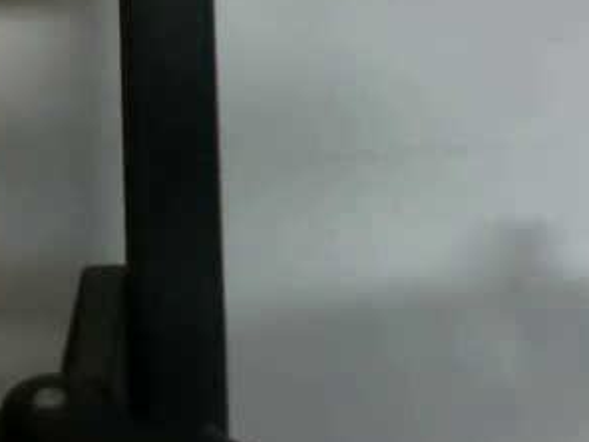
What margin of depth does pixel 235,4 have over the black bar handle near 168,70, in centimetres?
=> 6.6 centimeters.
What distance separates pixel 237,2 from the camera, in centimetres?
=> 24.9 centimeters.
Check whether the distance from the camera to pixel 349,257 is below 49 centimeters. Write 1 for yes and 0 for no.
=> 1
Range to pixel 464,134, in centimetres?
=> 24.6 centimeters.
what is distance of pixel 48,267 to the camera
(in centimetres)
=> 25.0 centimeters.
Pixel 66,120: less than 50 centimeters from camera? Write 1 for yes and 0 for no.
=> 1
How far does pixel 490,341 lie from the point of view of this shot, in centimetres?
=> 24.5 centimeters.
